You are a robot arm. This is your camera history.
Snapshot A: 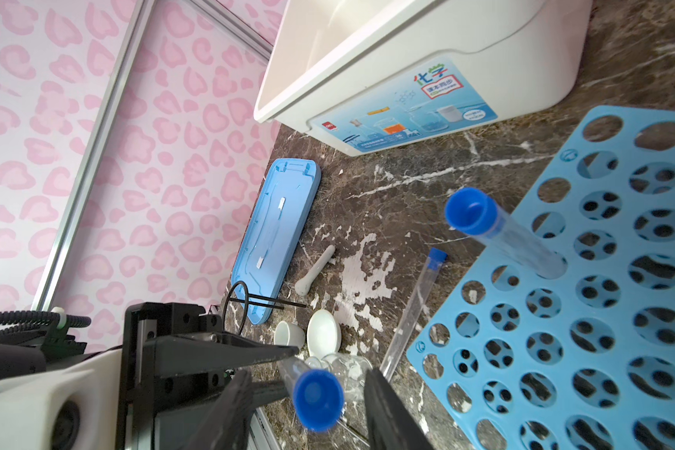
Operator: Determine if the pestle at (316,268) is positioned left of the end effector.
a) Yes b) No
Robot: b)
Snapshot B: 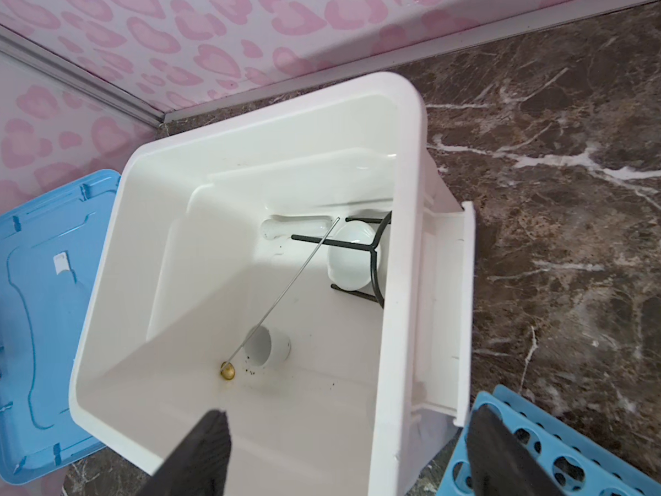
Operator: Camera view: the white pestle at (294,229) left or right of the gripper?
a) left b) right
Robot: a)
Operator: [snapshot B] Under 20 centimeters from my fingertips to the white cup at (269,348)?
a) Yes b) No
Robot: b)
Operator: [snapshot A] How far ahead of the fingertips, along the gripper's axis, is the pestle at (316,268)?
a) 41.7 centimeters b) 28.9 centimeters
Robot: b)
